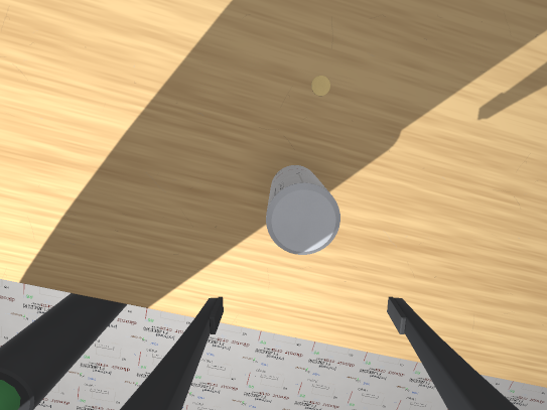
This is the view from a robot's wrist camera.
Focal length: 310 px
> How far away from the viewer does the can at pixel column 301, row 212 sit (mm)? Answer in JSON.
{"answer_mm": 211}
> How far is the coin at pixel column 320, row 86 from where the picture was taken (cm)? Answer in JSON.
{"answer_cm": 32}
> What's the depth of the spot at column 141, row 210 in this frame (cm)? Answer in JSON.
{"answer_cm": 35}
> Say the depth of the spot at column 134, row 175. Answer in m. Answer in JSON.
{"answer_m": 0.34}
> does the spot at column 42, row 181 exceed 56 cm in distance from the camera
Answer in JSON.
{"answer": false}
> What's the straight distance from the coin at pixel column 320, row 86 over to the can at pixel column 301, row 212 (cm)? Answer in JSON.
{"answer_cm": 17}
